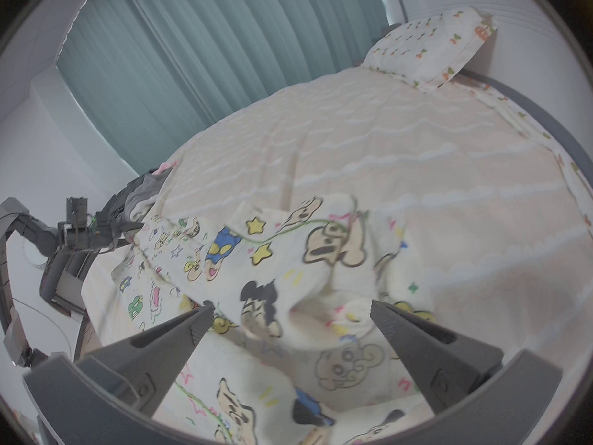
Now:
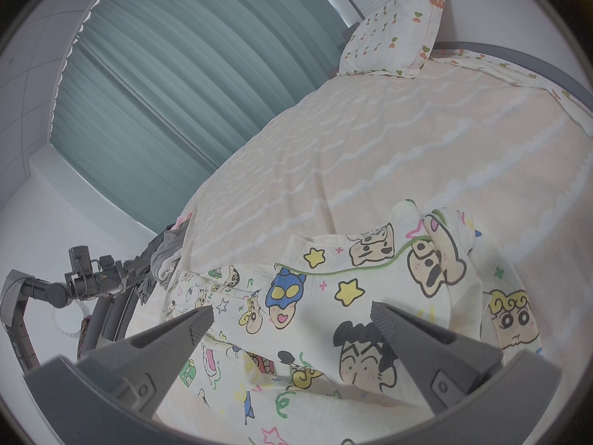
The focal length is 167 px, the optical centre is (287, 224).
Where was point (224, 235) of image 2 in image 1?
[198, 190]
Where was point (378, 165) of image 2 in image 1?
[349, 160]
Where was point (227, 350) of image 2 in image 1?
[171, 290]
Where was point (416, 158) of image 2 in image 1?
[386, 164]
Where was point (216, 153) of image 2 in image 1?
[217, 107]
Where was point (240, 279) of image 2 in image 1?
[199, 231]
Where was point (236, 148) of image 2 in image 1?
[238, 108]
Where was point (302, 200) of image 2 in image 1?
[272, 174]
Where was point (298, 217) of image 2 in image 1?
[263, 188]
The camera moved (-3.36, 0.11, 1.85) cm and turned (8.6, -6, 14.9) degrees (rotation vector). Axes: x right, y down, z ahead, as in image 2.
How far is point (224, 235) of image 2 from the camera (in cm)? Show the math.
Same point in image 1: (198, 190)
Lens distortion: too large to triangulate
Estimated depth ≈ 38.4 cm
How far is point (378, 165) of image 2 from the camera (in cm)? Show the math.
Same point in image 1: (349, 160)
Lens distortion: too large to triangulate
Estimated depth ≈ 19.9 cm
